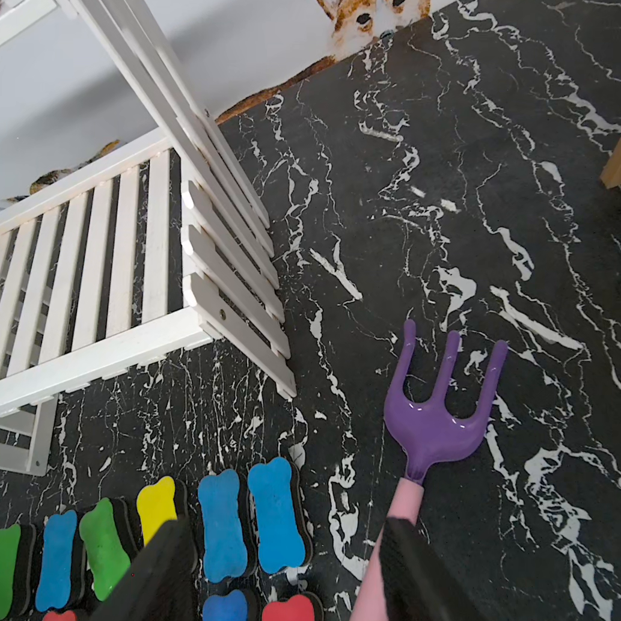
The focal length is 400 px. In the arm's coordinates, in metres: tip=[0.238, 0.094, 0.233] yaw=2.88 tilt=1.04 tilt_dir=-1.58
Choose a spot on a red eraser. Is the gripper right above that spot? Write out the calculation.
Red eraser: at (290, 620)
Spot straight below the gripper: (415, 553)
Offset right in the image ~ -0.084 m
Offset up in the image ~ -0.037 m
Image right, in the arm's axes = (cos(yaw), sin(yaw)) = (cos(2.88), sin(2.88)) = (-0.966, 0.259)
Image up, in the arm's axes = (-sin(yaw), cos(yaw)) = (-0.259, -0.966)
Move = offset right * image right + offset up * image up = -0.084 * (-0.966, 0.259) + (-0.037) * (-0.259, -0.966) = (0.091, 0.014) m
Goal = tip + move = (0.238, 0.094) + (0.091, 0.014) = (0.329, 0.108) m
Length of the move = sqrt(0.091**2 + 0.014**2) = 0.092 m
Lined up (within 0.02 m)? 0.092 >= 0.02, so no
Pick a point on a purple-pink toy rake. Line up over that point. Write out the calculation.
Purple-pink toy rake: at (438, 437)
Spot straight below the gripper: (415, 553)
Offset right in the image ~ 0.028 m
Offset up in the image ~ 0.067 m
Image right, in the arm's axes = (cos(yaw), sin(yaw)) = (cos(2.88), sin(2.88)) = (-0.966, 0.259)
Image up, in the arm's axes = (-sin(yaw), cos(yaw)) = (-0.259, -0.966)
Move = offset right * image right + offset up * image up = 0.028 * (-0.966, 0.259) + 0.067 * (-0.259, -0.966) = (-0.044, -0.057) m
Goal = tip + move = (0.238, 0.094) + (-0.044, -0.057) = (0.194, 0.037) m
Length of the move = sqrt((-0.044)**2 + (-0.057)**2) = 0.072 m
Lined up before moving (within 0.02 m)? 0.072 >= 0.02, so no
